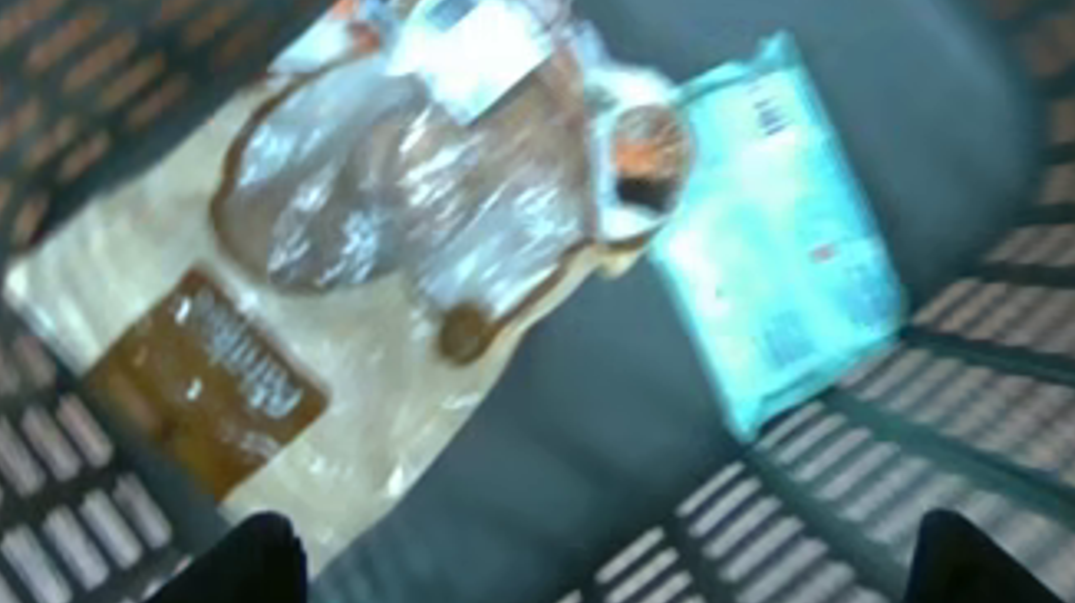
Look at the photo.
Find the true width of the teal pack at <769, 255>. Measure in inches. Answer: It's about 3.0 inches across.
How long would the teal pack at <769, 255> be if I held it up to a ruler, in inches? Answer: It comes to about 4.8 inches.
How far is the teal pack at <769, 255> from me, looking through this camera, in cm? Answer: About 38.9 centimeters.
